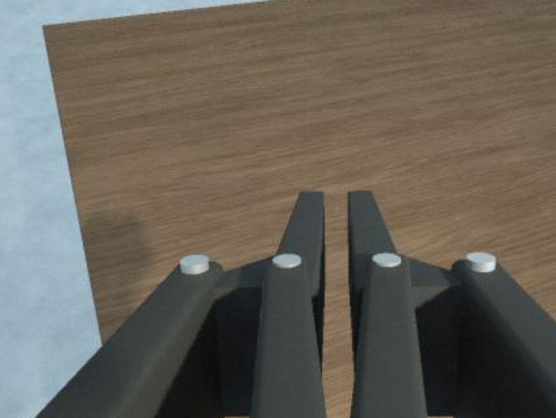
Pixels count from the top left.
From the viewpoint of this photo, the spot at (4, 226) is 1.33 m away.
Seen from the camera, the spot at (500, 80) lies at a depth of 0.65 m.
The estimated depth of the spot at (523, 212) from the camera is 0.51 m.
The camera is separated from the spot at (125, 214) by 0.49 m.
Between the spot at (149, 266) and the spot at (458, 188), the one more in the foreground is the spot at (149, 266).
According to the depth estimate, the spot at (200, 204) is 0.50 m from the camera.
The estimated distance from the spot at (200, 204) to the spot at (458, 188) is 0.24 m.
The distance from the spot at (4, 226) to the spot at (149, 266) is 1.01 m.
